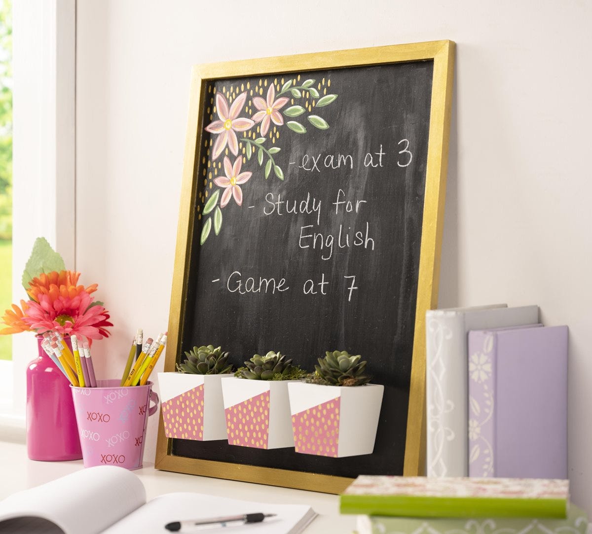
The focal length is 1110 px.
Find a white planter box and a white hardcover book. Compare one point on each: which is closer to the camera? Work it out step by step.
White planter box: pixel (335, 418), depth ≈ 159.8 cm
White hardcover book: pixel (456, 379), depth ≈ 141.5 cm
Depths: 141.5 < 159.8
Answer: white hardcover book
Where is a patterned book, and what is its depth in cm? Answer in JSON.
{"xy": [456, 496], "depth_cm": 122.8}
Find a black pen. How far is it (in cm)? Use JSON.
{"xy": [218, 521], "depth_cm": 144.4}
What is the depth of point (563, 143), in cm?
160.5
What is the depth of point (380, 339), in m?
1.68
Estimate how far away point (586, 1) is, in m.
1.60
